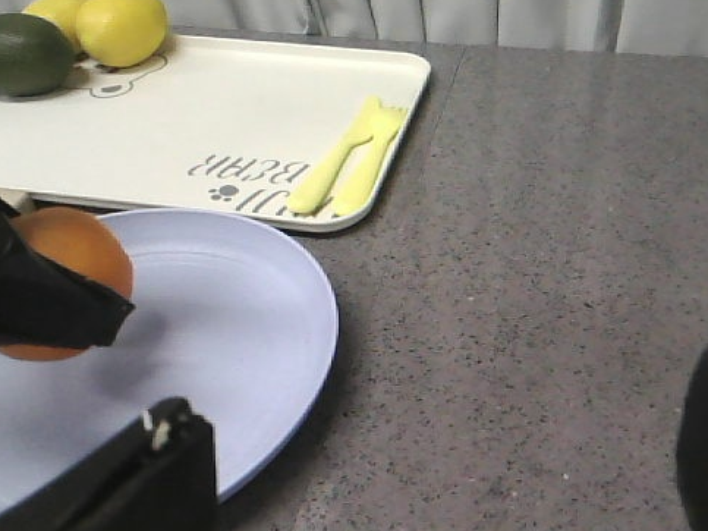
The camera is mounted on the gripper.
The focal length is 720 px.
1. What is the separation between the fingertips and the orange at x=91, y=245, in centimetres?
28.0 centimetres from the fingertips.
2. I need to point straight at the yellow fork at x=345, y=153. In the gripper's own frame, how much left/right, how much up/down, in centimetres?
Move the gripper 6.7 centimetres to the left and 5.3 centimetres down.
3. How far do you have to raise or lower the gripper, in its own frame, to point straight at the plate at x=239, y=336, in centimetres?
The gripper's vertical error to the plate at x=239, y=336, expressed in its own frame, is 11.3 centimetres down.
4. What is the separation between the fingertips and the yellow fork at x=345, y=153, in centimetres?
43.6 centimetres from the fingertips.
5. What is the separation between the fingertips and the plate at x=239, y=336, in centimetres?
29.6 centimetres from the fingertips.
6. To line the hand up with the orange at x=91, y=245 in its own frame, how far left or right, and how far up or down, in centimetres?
Aligning the claw with the orange at x=91, y=245 in the gripper frame takes 16.3 centimetres to the left and 5.0 centimetres down.
